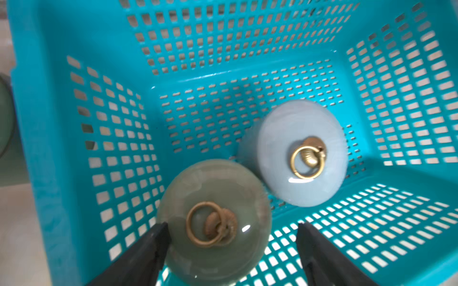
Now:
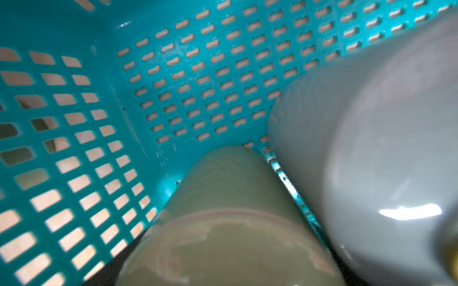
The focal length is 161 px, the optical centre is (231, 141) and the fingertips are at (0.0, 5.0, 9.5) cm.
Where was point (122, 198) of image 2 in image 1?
[143, 181]
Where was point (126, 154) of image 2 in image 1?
[155, 154]
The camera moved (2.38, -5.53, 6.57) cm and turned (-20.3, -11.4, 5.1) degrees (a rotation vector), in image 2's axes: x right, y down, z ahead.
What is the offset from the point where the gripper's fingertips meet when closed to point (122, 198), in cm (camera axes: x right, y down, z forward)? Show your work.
Match in image 1: (143, 181)
Lens distortion: small
With the camera's turn undone = (143, 181) rotated by (20.3, 11.4, -5.1) degrees = (184, 128)
Disparity in y = 128 − 198 = -70 px
Pixels from centre = 128 − 141 = -13 px
Depth = (focal length × move down − pixels from centre × move ahead) ÷ disparity = (161 × (-5.53) − (-13) × 6.57) ÷ (-70) = (-890.33 − (-85.41)) ÷ (-70) = -804.92 ÷ (-70) = 11.5 cm
Right of the camera ≈ -7.8 cm
Down from the camera ≈ 3.8 cm
From the fingertips = (right, down, depth) − fingertips = (-7.8, 3.8, 11.5) − (0.0, 5.0, 9.5) = (-7.8, -1.2, 2.0) cm
Would closing now pinch that exact spot? no
